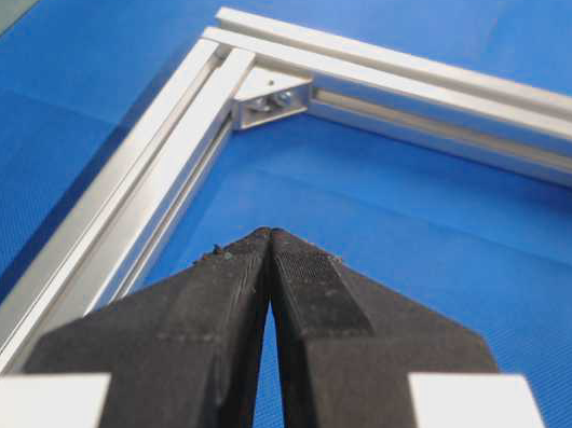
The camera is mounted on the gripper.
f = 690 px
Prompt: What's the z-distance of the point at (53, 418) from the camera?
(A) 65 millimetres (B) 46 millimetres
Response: (A) 65 millimetres

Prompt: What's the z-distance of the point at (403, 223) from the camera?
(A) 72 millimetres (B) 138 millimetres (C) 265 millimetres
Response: (C) 265 millimetres

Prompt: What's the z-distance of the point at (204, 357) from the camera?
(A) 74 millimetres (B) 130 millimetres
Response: (A) 74 millimetres

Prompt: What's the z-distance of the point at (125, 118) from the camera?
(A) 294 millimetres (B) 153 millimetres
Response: (A) 294 millimetres

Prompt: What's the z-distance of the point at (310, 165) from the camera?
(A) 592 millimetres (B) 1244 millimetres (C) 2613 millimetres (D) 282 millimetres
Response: (D) 282 millimetres

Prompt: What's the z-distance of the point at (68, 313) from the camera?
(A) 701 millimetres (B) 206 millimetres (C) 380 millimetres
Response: (B) 206 millimetres

